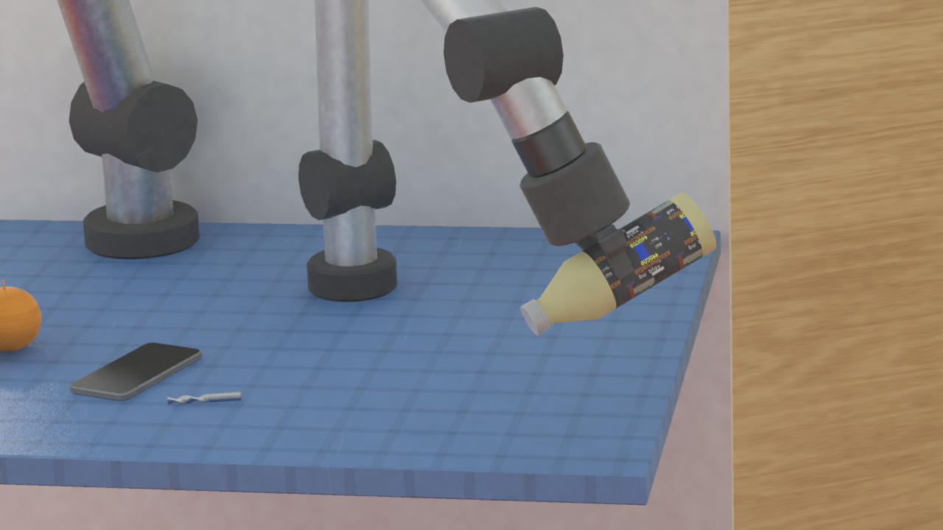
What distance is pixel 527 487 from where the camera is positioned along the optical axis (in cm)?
250.8

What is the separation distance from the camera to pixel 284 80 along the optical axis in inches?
126.61

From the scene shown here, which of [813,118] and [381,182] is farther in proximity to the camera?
[813,118]

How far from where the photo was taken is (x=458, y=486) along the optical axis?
252.0 centimetres

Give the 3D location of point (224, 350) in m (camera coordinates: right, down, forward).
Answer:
(-0.252, 0.087, 2.850)

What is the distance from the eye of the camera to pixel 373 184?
2963 mm

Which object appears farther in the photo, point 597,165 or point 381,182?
point 381,182

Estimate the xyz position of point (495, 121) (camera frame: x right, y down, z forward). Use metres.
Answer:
(0.027, -0.164, 3.187)

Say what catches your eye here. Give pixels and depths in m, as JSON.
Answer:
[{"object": "phone", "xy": [135, 372], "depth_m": 2.771}]

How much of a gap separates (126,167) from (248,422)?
0.59 metres

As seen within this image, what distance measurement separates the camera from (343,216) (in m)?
2.97

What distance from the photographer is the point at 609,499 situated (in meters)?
2.50

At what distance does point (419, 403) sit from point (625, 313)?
0.33m

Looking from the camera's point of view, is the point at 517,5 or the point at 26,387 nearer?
the point at 26,387

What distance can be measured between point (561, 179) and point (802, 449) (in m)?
1.02

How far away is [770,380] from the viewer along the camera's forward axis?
3.34m

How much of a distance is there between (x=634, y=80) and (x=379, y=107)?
297mm

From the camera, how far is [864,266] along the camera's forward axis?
334.3cm
